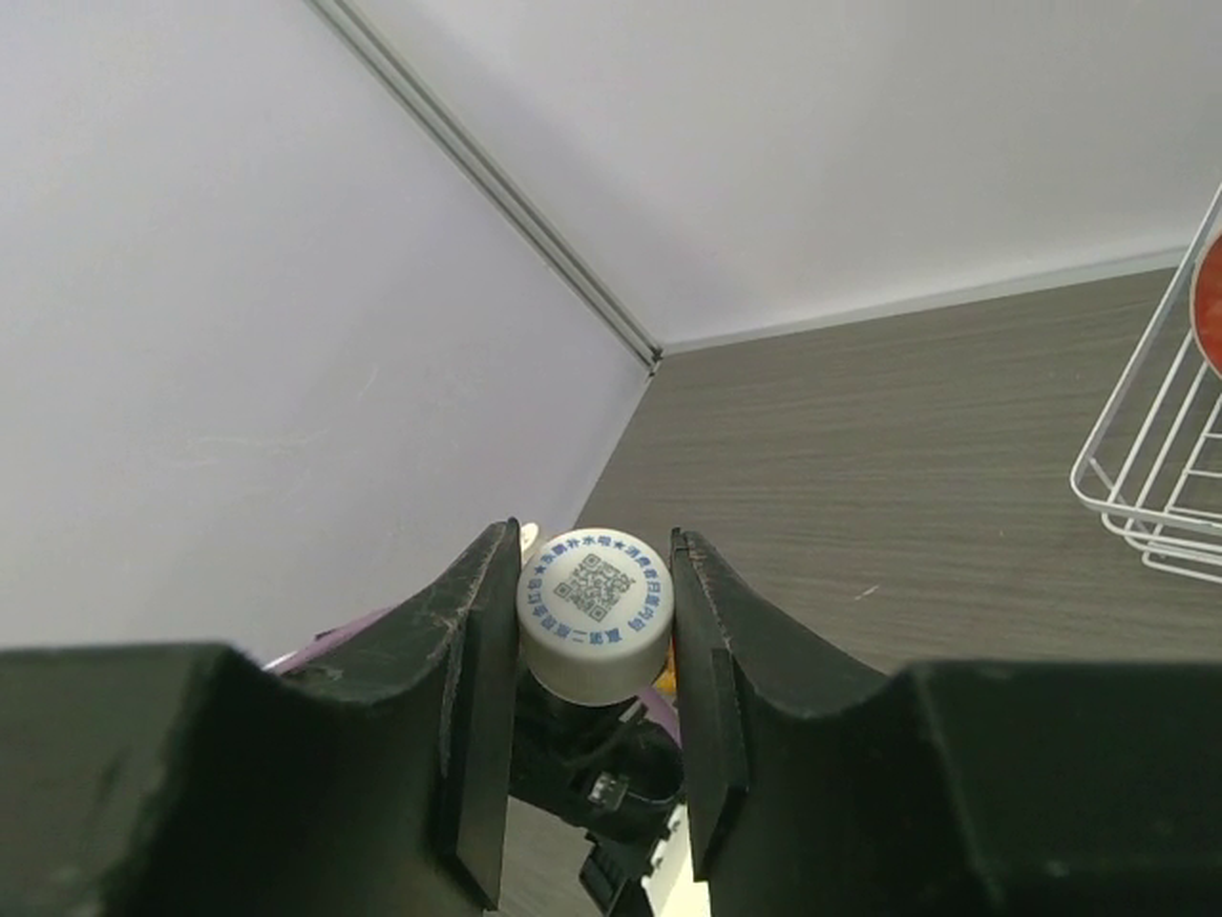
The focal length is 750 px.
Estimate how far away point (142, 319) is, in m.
0.710
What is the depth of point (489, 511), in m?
0.959
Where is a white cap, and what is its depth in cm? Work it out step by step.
Location: (596, 593)
Endpoints: (595, 530), (595, 705)
Size in the image = 705 - 530 = 175 px
Actual size ≈ 3.2 cm
Distance from the camera = focal length · actual size / size in the image = 750 · 3.2 / 175 = 13.7 cm
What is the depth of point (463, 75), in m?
0.850
